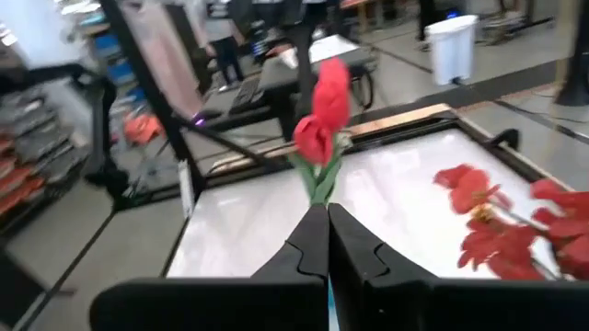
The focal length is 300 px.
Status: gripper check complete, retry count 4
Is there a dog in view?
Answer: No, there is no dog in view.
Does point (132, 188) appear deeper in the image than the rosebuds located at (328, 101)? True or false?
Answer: true
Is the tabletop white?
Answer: Yes, the tabletop is white.
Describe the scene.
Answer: A black gripper points over a white tabletop with a dark frame, with red flowers in front of it and to the right. Behind the table is a blurry indoor workspace with a light floor, assorted equipment and a white bin. Part of a person is visible in the background.
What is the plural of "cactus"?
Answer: The plural of "cactus" is "cacti" or "cactuses".
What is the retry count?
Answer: The retry count is 4.
